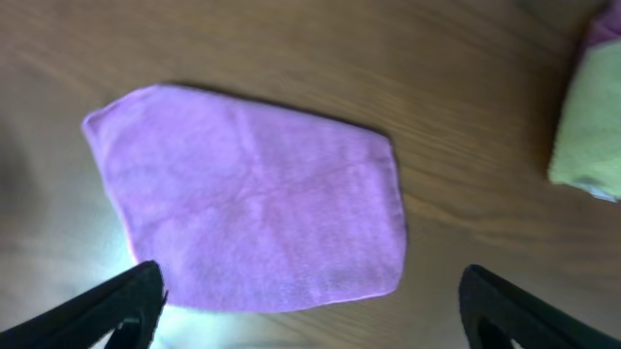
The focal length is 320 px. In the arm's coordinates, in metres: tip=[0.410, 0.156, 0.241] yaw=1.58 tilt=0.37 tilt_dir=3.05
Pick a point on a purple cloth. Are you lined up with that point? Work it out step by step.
Purple cloth: at (250, 184)
Where the gripper would land: (300, 192)
Error right in the image ≈ -0.054 m
Error up in the image ≈ 0.007 m
Image right, in the arm's axes = (cos(yaw), sin(yaw)) = (cos(1.58), sin(1.58)) = (-0.009, 1.000)
Image up, in the arm's axes = (-sin(yaw), cos(yaw)) = (-1.000, -0.009)
Move = error right · image right + error up · image up = -0.054 · (-0.009, 1.000) + 0.007 · (-1.000, -0.009) = (-0.007, -0.054) m
New position = tip + move = (0.410, 0.156) + (-0.007, -0.054) = (0.403, 0.102) m
Length of the move = √((-0.007)² + (-0.054)²) = 0.054 m
Lined up (within 0.02 m)? 0.054 ≥ 0.02, so no
